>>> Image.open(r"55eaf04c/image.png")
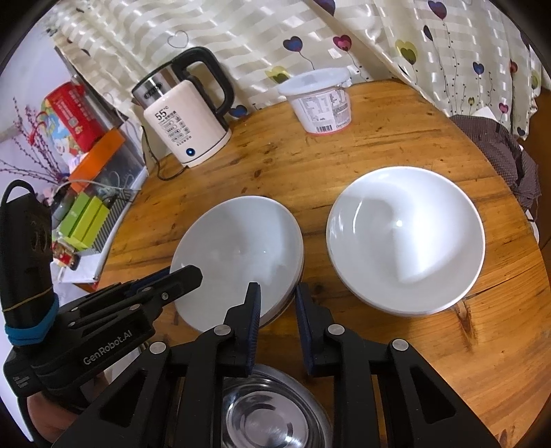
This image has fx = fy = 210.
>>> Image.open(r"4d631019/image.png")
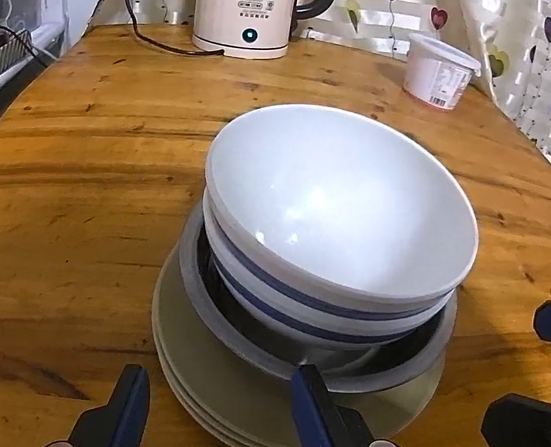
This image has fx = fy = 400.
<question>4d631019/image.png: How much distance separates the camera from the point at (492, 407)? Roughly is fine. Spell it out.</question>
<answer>four inches</answer>
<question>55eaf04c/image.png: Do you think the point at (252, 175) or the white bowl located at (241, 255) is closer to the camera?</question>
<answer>the white bowl located at (241, 255)</answer>
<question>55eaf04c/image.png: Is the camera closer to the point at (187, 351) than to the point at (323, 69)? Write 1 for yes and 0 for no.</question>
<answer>1</answer>
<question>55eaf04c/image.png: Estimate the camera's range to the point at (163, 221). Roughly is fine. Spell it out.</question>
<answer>fourteen inches</answer>
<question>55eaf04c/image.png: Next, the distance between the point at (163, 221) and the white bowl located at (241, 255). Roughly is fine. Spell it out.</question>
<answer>ten inches</answer>
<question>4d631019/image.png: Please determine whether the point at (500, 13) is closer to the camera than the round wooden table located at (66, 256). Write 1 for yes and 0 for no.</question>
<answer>0</answer>
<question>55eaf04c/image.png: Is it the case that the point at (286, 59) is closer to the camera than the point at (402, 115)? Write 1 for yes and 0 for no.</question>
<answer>0</answer>
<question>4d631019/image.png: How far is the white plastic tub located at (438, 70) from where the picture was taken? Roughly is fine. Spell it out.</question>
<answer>nineteen inches</answer>
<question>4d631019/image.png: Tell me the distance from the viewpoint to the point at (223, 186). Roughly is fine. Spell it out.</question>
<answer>six inches</answer>
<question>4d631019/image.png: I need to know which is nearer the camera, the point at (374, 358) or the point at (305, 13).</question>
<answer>the point at (374, 358)</answer>
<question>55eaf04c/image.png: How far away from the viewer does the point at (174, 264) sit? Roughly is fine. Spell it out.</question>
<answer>six inches</answer>
